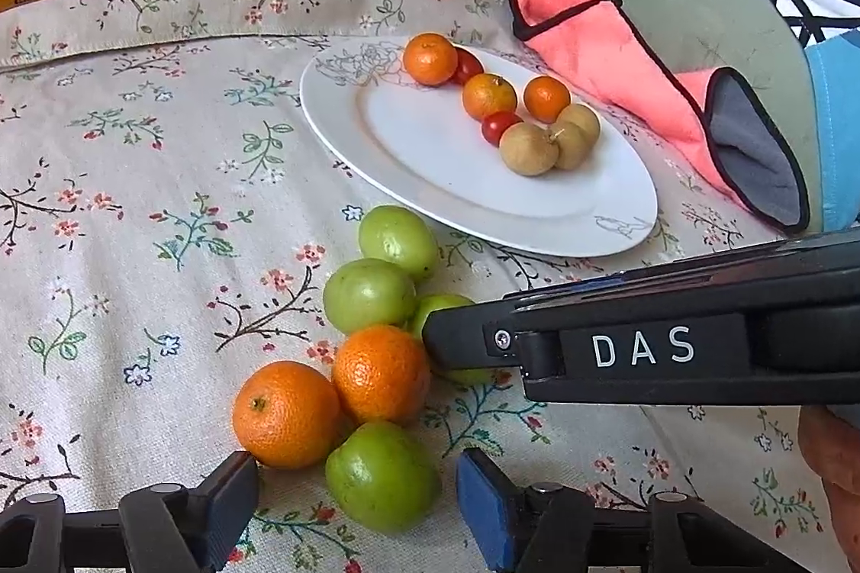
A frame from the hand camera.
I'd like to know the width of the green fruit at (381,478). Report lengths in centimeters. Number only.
2.9
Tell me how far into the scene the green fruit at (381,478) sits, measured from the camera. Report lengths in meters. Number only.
0.149
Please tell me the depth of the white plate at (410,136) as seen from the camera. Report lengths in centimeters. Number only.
27.9
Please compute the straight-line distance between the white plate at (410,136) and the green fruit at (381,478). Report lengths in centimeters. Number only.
19.0
